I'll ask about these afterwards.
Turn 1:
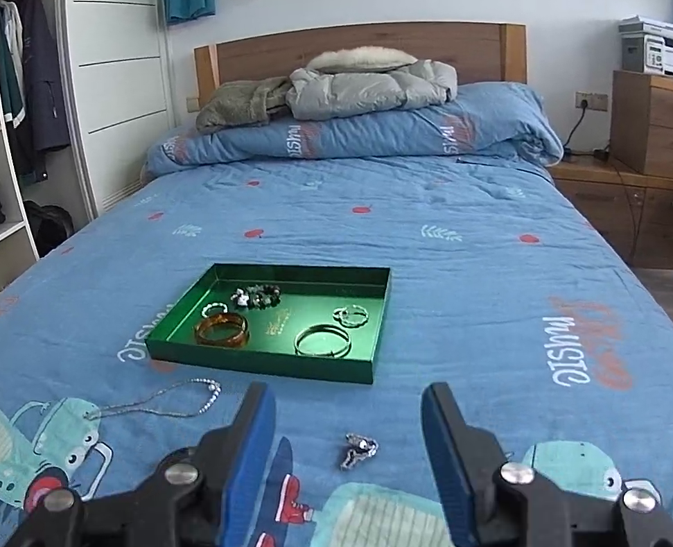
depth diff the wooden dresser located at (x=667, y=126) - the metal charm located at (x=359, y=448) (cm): 87
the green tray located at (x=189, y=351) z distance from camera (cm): 50
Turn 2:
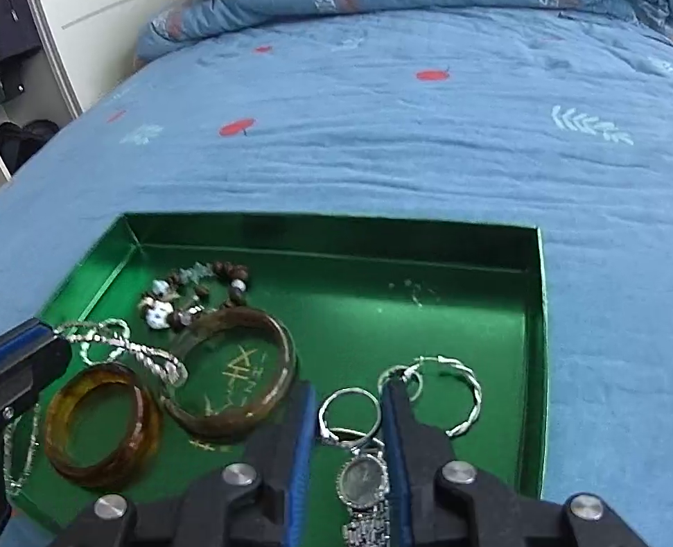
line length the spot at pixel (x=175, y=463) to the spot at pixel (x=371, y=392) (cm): 10
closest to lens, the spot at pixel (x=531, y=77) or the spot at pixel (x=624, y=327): spot at pixel (x=624, y=327)
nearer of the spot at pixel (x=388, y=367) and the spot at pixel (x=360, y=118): spot at pixel (x=388, y=367)
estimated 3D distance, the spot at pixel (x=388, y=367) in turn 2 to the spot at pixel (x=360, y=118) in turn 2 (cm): 30
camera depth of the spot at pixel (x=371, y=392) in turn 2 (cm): 20
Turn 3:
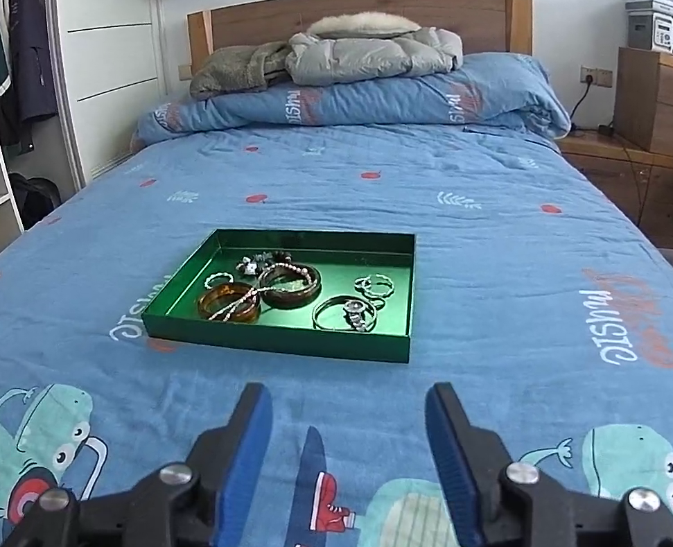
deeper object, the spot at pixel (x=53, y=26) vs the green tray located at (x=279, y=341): spot at pixel (x=53, y=26)
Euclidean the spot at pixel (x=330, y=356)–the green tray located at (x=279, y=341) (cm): 5
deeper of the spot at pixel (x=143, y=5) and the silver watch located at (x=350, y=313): spot at pixel (x=143, y=5)
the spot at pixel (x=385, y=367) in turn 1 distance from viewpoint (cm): 49
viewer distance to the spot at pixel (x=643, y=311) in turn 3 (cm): 44
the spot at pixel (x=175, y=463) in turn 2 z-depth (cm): 18
